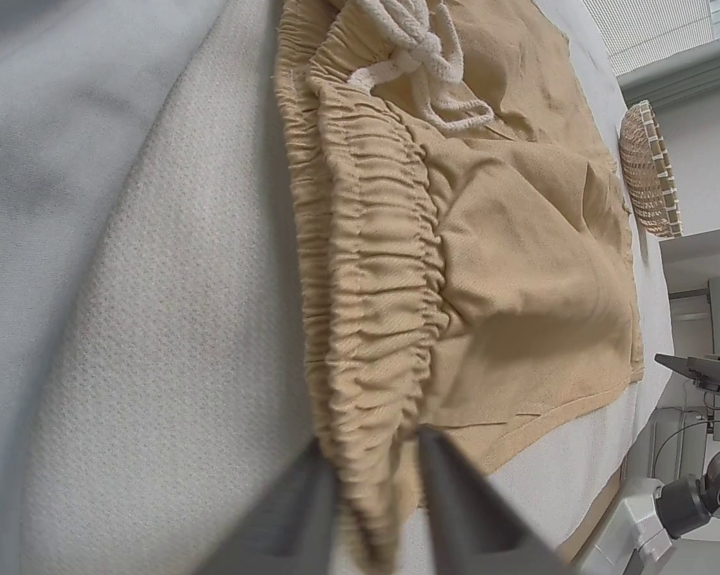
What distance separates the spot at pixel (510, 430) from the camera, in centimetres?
15.5 centimetres
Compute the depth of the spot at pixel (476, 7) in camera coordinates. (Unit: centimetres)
18.6 centimetres
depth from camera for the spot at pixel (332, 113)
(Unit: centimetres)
8.0 centimetres
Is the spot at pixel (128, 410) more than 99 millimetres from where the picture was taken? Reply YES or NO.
NO
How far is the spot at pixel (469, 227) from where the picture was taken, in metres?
0.088 metres
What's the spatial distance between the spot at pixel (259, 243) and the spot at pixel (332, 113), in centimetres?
4.2 centimetres
